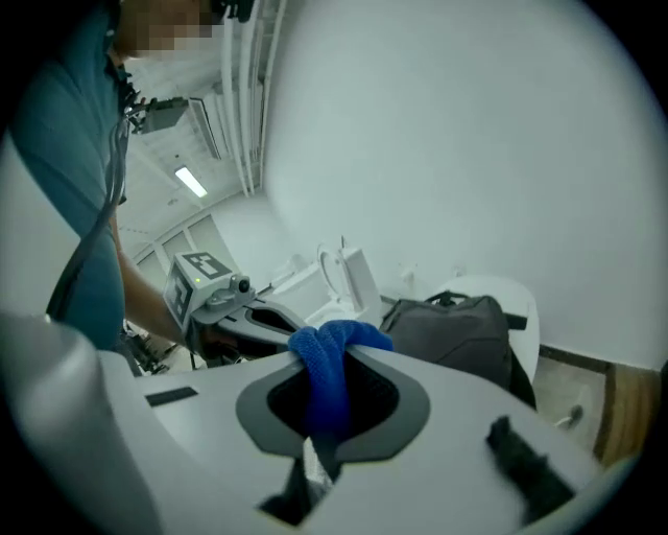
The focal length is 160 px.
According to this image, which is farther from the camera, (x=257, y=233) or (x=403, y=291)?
(x=257, y=233)

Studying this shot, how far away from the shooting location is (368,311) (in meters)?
0.93

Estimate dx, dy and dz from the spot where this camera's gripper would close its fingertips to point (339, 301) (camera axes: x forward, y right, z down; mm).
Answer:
(993, 20, 177)

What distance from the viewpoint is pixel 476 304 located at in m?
0.31

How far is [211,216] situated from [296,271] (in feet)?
9.90

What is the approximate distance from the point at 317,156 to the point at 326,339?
155.8 centimetres

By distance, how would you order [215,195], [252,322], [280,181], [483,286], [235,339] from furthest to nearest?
[215,195]
[280,181]
[483,286]
[252,322]
[235,339]

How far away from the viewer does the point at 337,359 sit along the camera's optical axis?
84 millimetres

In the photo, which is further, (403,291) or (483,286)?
(403,291)

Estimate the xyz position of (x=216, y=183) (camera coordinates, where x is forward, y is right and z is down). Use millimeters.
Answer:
(2712, -2683, -1897)

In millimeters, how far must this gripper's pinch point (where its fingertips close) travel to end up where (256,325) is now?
96

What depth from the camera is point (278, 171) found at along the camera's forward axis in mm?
2194

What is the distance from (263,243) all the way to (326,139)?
3.47 m

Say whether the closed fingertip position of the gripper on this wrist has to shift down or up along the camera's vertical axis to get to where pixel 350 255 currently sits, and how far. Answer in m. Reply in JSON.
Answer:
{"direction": "up", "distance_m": 0.126}

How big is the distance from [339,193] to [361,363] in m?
1.39

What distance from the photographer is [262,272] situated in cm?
400.1

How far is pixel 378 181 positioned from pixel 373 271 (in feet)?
2.69

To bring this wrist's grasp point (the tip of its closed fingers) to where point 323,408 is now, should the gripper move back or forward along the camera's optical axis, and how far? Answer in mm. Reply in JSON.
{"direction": "back", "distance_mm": 35}

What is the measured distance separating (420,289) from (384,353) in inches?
44.28

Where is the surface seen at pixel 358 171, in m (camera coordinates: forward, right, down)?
(0.968, 0.140, -0.663)

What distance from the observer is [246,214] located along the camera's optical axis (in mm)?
3673

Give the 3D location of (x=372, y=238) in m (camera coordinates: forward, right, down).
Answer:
(1.241, 0.276, -0.245)

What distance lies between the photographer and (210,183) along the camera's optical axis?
2.57 metres

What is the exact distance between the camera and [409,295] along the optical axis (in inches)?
46.74

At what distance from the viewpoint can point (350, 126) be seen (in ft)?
2.58

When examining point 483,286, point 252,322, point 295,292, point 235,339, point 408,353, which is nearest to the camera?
point 235,339

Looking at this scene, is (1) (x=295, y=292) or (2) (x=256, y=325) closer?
(2) (x=256, y=325)
